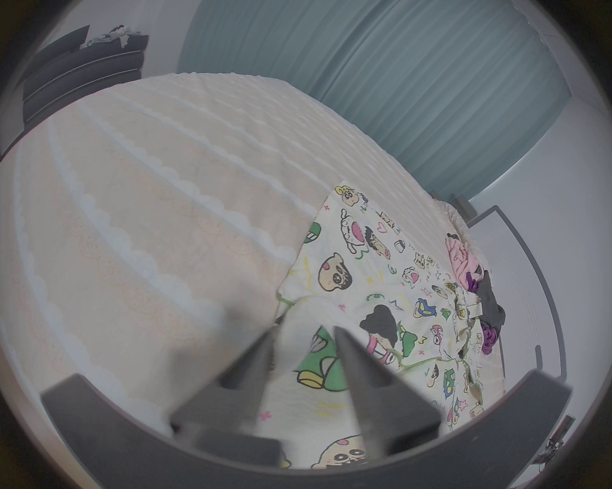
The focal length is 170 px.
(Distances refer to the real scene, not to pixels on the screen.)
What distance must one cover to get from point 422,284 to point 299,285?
0.810 ft

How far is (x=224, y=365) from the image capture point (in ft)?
0.27

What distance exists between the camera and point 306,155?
28.3 centimetres

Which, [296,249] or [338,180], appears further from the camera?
[338,180]

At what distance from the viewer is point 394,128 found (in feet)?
3.53

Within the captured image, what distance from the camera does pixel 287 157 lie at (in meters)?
0.25

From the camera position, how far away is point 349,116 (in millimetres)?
1117

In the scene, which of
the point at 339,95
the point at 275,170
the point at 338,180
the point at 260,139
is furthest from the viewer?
the point at 339,95

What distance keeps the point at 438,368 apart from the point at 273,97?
794 millimetres

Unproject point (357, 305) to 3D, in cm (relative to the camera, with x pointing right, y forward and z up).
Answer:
(5.1, 15.2, -5.9)

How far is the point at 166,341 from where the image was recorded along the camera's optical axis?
72mm

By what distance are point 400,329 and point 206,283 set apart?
0.20m

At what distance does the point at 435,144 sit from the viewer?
1044mm

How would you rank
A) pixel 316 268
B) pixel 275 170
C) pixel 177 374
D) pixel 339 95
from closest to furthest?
pixel 177 374 < pixel 316 268 < pixel 275 170 < pixel 339 95

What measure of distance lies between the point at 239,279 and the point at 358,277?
0.396ft

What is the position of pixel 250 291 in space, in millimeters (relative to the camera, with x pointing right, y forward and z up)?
(-41, 117, -35)

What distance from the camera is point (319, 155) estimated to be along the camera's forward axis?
31.5cm

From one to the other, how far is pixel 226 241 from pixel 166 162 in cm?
11.7

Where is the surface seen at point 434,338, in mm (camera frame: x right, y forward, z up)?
(189, 182, -138)

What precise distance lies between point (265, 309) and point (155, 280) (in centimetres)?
8.0

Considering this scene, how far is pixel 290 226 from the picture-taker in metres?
0.17

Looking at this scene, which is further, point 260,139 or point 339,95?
point 339,95

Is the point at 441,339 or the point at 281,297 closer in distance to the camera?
the point at 281,297
